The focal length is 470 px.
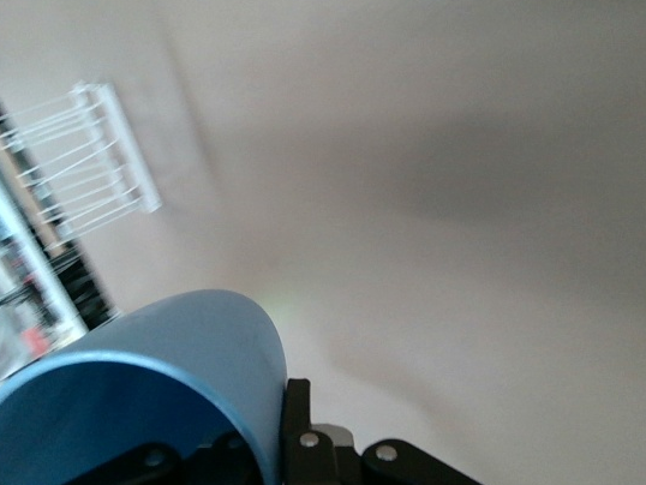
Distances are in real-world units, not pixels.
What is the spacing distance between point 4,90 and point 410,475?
1.52m

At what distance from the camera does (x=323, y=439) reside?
118mm

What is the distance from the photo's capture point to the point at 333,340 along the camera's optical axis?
2.204ft

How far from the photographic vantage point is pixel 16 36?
37.42 inches

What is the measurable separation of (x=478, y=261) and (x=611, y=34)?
20.0 cm

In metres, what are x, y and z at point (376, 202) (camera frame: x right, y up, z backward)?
(0.052, 0.040, -0.458)

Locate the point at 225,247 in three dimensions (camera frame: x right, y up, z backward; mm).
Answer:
(-161, -9, -763)

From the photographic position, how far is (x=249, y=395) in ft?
0.39

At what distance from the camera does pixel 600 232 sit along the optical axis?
31.9cm

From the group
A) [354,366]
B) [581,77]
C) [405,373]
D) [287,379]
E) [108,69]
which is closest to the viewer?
[287,379]

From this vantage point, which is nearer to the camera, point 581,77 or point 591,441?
point 581,77

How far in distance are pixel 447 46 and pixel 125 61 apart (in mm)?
533

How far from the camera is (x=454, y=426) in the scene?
0.56 metres

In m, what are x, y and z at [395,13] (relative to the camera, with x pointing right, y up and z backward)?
(0.054, 0.169, -0.340)

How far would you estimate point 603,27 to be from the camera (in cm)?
25.8

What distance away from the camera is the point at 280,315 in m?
0.75

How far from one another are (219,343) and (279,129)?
408 mm

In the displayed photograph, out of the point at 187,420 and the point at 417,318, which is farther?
the point at 417,318

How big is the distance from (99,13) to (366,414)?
0.72 metres

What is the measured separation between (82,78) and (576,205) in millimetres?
831

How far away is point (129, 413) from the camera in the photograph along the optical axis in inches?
6.67

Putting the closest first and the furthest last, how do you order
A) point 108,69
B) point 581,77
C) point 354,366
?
point 581,77 → point 354,366 → point 108,69

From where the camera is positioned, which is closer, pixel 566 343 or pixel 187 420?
pixel 187 420
